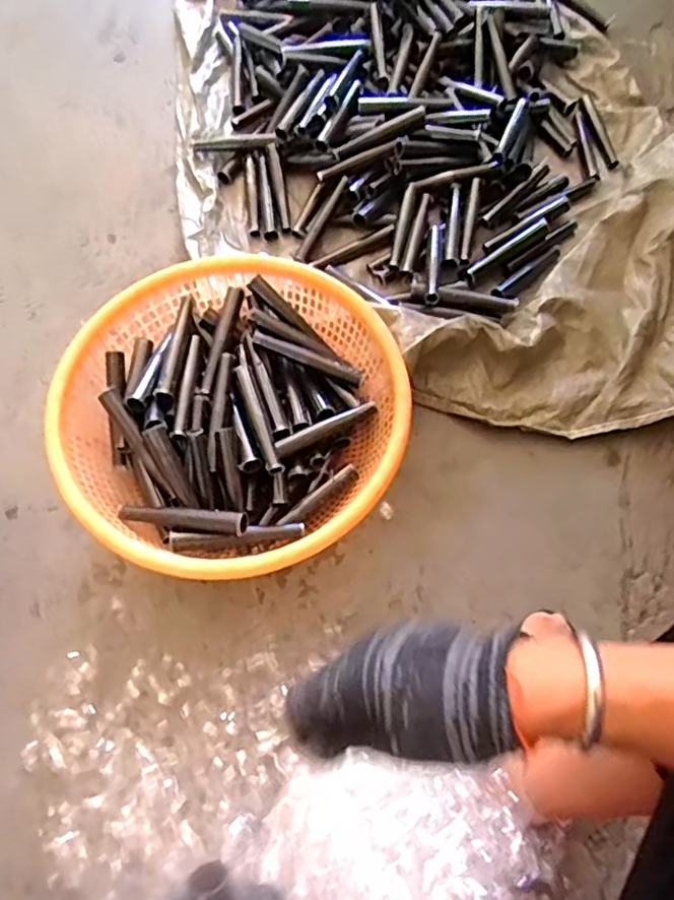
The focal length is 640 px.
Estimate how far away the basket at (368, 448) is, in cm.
79.5
